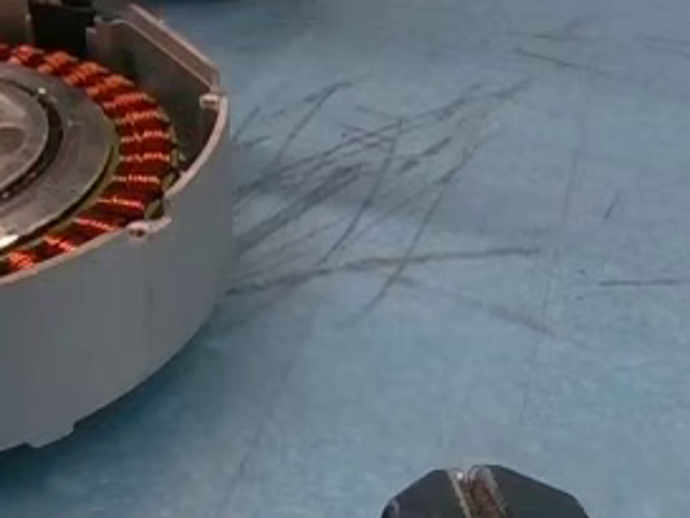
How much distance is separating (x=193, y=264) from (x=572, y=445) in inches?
2.43

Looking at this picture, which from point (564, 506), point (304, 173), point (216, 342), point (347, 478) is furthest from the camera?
point (304, 173)

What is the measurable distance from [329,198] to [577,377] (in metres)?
0.062

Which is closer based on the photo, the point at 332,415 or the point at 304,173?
the point at 332,415

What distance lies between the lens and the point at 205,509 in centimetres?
13.4

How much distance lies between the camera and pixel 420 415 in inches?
5.93

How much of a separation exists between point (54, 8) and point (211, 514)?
97 millimetres

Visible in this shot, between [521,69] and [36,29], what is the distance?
11.2cm

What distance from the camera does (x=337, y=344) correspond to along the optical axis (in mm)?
162

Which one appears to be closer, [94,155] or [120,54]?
[94,155]

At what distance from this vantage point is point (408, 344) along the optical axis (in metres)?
0.163

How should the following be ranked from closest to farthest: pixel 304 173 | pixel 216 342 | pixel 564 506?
pixel 564 506 → pixel 216 342 → pixel 304 173

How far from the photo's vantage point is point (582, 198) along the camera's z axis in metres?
0.201

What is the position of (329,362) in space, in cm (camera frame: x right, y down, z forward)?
(-0.3, 1.7, 15.9)

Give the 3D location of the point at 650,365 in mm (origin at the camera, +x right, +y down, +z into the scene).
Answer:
(50, 18, 163)

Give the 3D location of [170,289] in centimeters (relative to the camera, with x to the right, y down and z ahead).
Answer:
(-2.4, 0.4, 13.6)

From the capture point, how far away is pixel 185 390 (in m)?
0.153

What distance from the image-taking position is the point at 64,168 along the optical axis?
0.149 m

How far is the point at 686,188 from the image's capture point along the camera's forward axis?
0.676 ft

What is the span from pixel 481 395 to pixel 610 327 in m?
0.030

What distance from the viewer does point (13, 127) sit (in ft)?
0.513

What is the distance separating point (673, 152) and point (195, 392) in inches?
4.75

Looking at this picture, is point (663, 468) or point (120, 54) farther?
point (120, 54)
